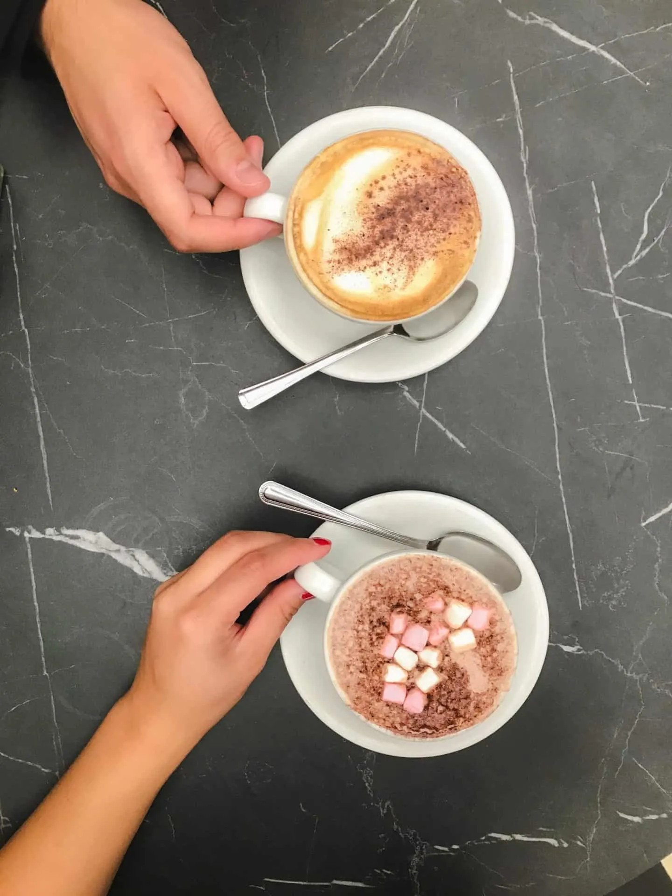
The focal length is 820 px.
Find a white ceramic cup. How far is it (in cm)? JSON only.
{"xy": [525, 661], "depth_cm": 44.8}
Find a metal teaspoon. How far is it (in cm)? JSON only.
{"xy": [442, 545], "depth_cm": 45.0}
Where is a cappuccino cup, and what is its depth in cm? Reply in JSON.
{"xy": [379, 225], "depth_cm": 39.9}
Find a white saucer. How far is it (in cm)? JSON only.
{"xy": [334, 329], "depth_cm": 44.5}
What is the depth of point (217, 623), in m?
0.420
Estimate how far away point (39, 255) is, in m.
0.480
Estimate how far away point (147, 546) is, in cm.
48.9
